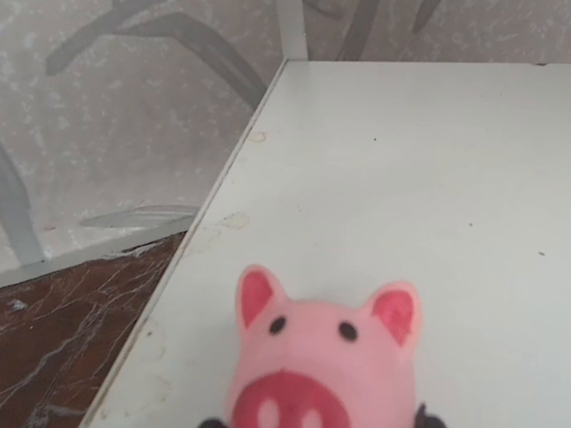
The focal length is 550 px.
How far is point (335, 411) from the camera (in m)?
0.08
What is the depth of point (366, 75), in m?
0.24
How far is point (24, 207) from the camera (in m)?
0.42
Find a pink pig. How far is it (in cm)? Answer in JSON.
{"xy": [321, 405], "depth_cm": 7.8}
